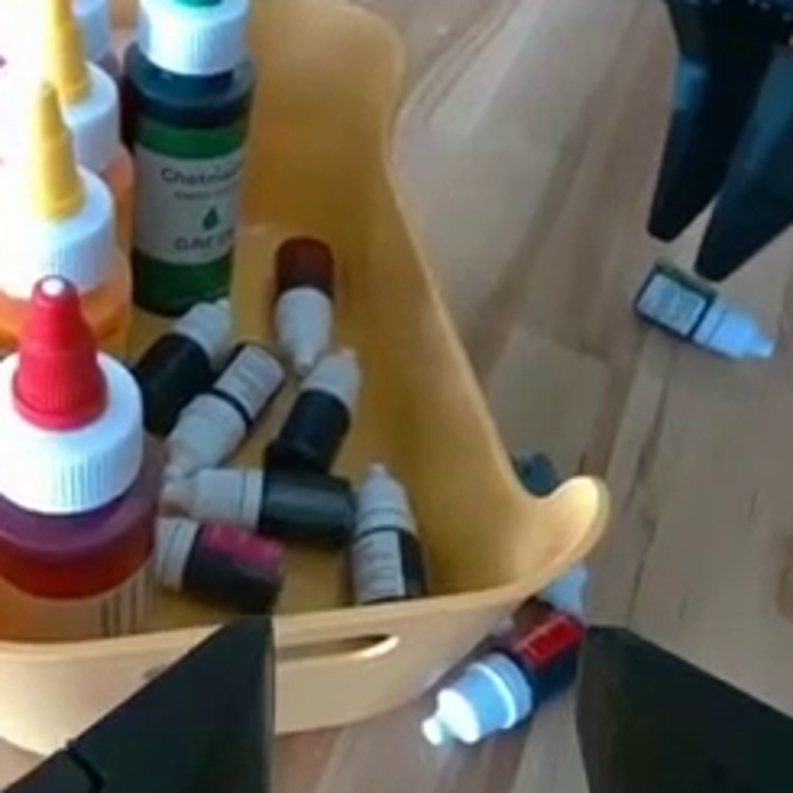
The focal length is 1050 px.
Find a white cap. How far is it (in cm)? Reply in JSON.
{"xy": [189, 37], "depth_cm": 24.8}
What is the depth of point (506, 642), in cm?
26.9
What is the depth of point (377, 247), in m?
0.31
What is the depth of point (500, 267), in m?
0.37
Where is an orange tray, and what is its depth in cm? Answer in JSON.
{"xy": [506, 538], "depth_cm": 23.2}
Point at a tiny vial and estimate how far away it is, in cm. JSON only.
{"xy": [383, 571], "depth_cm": 25.8}
